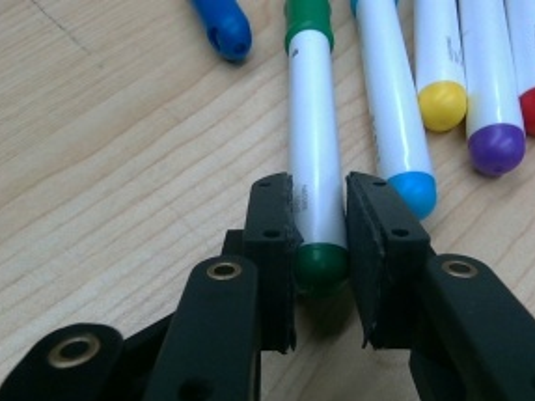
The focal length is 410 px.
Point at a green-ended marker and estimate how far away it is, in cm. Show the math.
Location: (315, 157)
Edges: (289, 149), (337, 146)
Size in the image = sqrt((337 - 289)**2 + (149 - 146)**2) = 48 px
Physical size ~ 1.3 cm
Depth = focal length * physical size / size in the image = 410 * 1.3 / 48 = 11.1 cm
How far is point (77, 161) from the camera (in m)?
0.136
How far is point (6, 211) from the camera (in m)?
0.128
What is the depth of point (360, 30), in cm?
13.7
